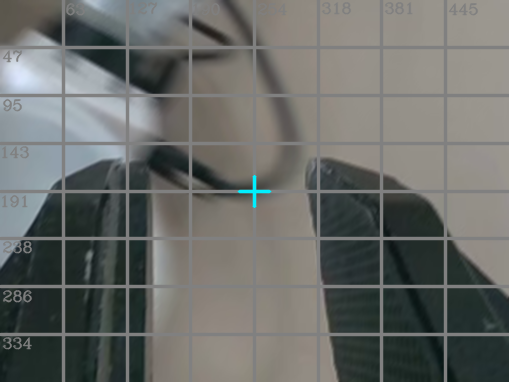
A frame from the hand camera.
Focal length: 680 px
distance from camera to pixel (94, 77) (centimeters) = 22.4
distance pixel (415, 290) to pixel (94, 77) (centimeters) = 17.5
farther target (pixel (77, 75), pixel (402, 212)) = pixel (77, 75)
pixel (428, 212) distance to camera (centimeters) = 8.1
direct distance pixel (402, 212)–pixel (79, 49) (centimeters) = 19.9
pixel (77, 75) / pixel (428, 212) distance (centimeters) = 16.5
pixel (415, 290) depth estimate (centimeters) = 7.1
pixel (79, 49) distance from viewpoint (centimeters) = 25.2
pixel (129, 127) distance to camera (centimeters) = 21.7
